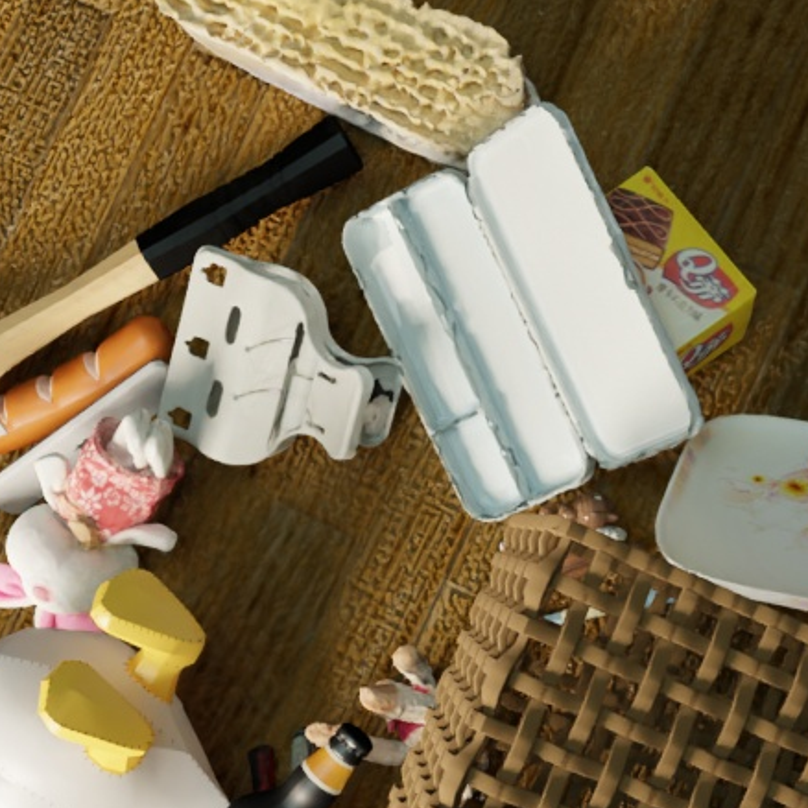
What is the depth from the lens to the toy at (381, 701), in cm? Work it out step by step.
Opposite edges: (304, 743), (415, 647)
Physical size across the line of sight ≈ 8.8 cm
Apparent size = √((415 − 304)² + (743 − 647)²) = 147 px
Focal length ≈ 1690 px
Distance from the camera = focal length × physical size / apparent size = 1690 × 8.8 / 147 = 101.2 cm
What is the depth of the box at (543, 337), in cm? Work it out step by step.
Opposite edges: (475, 145), (625, 467)
Physical size across the line of sight ≈ 20.7 cm
Apparent size = √((625 − 475)² + (467 − 145)²) = 355 px
Distance from the camera = focal length × physical size / apparent size = 1690 × 20.7 / 355 = 98.5 cm
